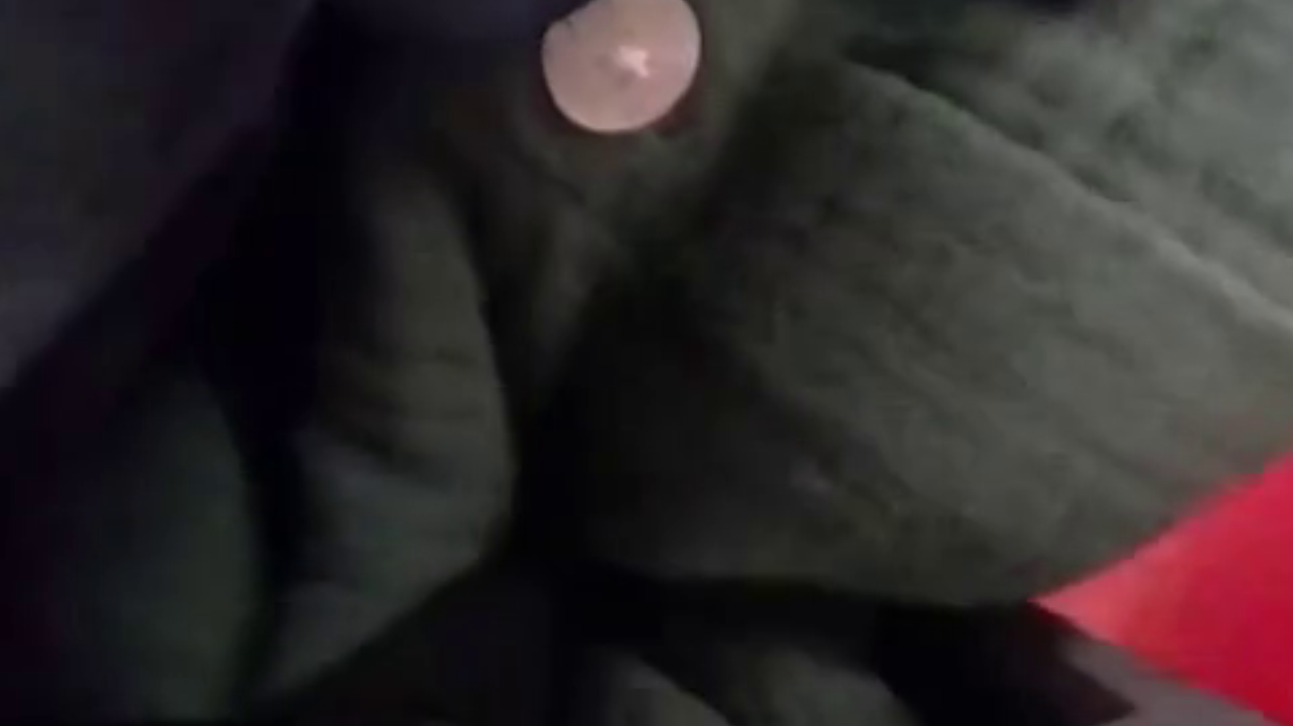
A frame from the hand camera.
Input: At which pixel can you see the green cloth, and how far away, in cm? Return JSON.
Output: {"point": [754, 719], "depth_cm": 7.5}
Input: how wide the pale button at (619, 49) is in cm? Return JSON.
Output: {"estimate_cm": 1.5}
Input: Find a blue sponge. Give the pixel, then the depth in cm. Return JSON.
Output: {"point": null, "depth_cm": null}
